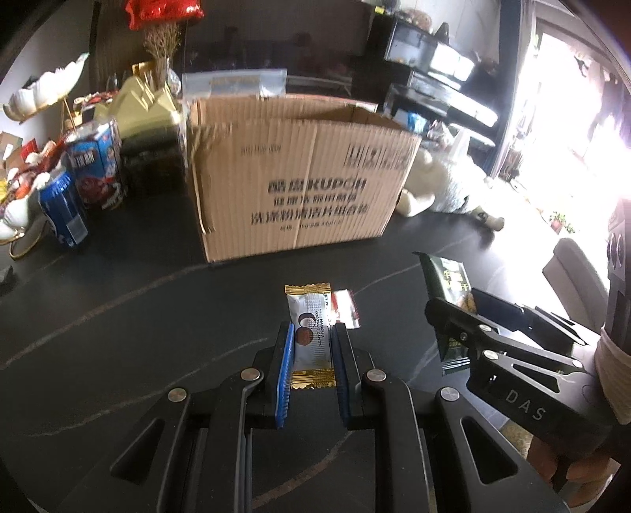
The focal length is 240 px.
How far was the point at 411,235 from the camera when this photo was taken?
35.2 cm

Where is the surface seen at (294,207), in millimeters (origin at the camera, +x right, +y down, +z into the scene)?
(-18, -60, 235)

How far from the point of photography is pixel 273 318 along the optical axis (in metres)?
0.228

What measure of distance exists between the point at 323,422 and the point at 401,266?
0.703 ft

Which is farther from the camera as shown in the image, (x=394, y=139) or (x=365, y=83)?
(x=365, y=83)

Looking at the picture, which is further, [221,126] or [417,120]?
[417,120]

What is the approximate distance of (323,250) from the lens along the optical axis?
29.7 centimetres

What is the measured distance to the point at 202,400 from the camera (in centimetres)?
6.5

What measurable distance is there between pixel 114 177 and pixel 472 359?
0.450 meters

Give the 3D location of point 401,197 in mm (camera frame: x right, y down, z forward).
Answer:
(144, -113, 362)

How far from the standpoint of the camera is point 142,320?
19.6cm

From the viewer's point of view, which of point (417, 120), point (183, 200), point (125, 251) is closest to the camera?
point (125, 251)

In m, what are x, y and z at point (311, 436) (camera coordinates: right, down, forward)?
(-0.001, 0.137, 0.163)

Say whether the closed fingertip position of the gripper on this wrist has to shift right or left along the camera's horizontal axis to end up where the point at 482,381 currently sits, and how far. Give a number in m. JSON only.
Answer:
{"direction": "right", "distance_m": 0.071}

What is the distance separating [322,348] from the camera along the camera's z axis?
4.59 inches

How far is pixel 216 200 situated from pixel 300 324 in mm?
138

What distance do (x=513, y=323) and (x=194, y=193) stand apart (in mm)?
273

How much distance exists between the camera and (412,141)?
21.5 centimetres

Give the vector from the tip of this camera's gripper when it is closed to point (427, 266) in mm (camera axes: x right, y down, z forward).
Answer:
(83, -36, 30)

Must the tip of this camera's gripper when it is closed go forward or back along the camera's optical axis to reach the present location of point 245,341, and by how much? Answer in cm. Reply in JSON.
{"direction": "forward", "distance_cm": 7.7}

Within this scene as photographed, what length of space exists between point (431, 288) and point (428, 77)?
1.635 m

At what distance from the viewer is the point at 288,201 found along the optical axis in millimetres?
226

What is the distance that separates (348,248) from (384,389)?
0.249 m

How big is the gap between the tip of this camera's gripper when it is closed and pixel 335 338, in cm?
2.6

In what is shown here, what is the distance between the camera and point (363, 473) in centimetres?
14.5

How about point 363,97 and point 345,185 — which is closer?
point 345,185

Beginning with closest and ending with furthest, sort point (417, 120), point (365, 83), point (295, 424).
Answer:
point (295, 424), point (417, 120), point (365, 83)
